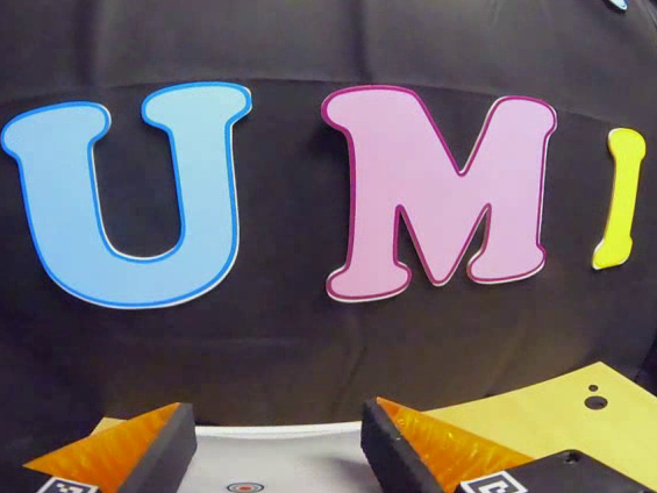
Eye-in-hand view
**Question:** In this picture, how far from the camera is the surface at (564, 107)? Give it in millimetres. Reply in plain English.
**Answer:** 461 mm from the camera.

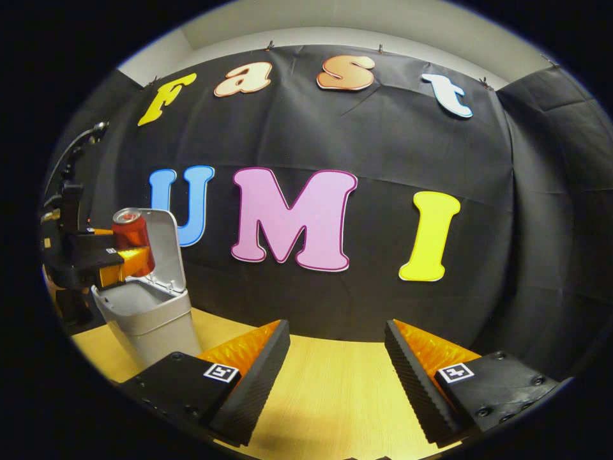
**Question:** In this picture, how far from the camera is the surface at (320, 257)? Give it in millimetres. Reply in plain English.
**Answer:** 549 mm from the camera.

